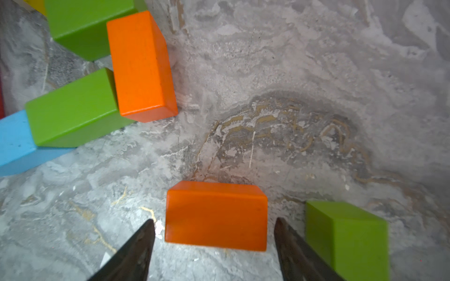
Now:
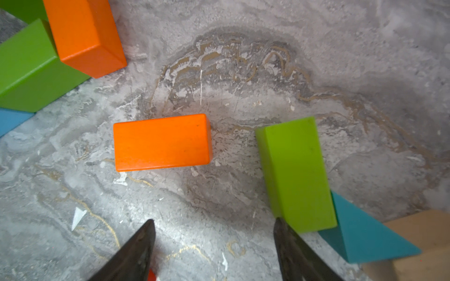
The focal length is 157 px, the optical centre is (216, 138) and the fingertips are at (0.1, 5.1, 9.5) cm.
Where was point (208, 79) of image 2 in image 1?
[260, 142]
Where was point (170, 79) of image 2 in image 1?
[220, 135]
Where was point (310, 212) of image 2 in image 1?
out of view
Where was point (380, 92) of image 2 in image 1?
[443, 185]
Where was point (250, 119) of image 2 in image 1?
[301, 191]
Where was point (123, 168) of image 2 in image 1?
[172, 241]
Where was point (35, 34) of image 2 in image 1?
[97, 83]
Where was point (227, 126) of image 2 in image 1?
[276, 195]
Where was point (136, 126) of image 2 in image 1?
[192, 197]
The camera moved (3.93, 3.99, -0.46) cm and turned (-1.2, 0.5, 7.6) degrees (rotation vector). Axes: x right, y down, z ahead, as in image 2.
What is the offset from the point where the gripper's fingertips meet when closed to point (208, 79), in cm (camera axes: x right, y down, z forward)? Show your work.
Match in image 1: (260, 142)
Lens distortion: small
With the camera's turn undone = (260, 142) rotated by (1.2, -0.5, -7.6) degrees = (258, 133)
Parallax in y = 133 − 79 = 54 px
Pixels from centre = 133 − 138 = -5 px
Depth = (focal length × move down − pixels from centre × move ahead) / parallax = (157 × 3.99 − (-5) × (-0.46)) / 54 = (626.43 − 2.3) / 54 = 624.13 / 54 = 11.6 cm
Right of the camera ≈ -0.6 cm
Down from the camera ≈ -4.1 cm
Offset = (right, down, depth) − fingertips = (-0.6, -4.1, 11.6) − (0.1, 5.1, 9.5) = (-0.7, -9.2, 2.1) cm
Between the fingers? no
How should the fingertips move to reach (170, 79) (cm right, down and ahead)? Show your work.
Match in image 1: (220, 135)
Lens distortion: small
With the camera's turn undone = (220, 135) rotated by (1.2, -0.5, -7.6) degrees = (218, 131)
Parallax in y = 131 − 79 = 52 px
Pixels from centre = 131 − 138 = -7 px
Depth = (focal length × move down − pixels from centre × move ahead) / parallax = (157 × 3.99 − (-7) × (-0.46)) / 52 = (626.43 − 3.22) / 52 = 623.21 / 52 = 12.0 cm
Right of the camera ≈ -3.5 cm
Down from the camera ≈ -4.2 cm
Offset = (right, down, depth) − fingertips = (-3.5, -4.2, 12.0) − (0.1, 5.1, 9.5) = (-3.6, -9.3, 2.5) cm
Between the fingers? no
